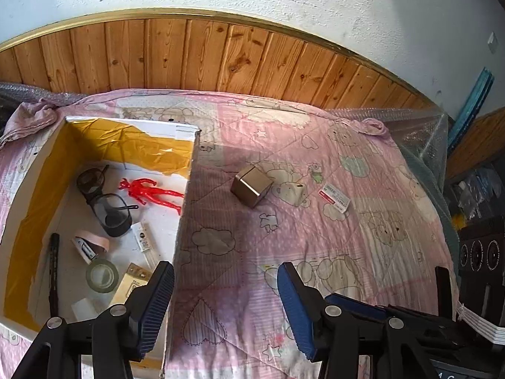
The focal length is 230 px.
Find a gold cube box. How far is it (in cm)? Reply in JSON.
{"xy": [251, 185], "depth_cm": 36.7}
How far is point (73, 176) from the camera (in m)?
0.342
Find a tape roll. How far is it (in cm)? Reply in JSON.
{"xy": [102, 275], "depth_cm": 27.5}
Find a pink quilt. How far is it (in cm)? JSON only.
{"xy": [337, 252], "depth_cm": 38.1}
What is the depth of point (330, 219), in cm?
41.9
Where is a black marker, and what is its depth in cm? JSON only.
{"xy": [53, 271], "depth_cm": 26.2}
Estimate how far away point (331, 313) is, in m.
0.073
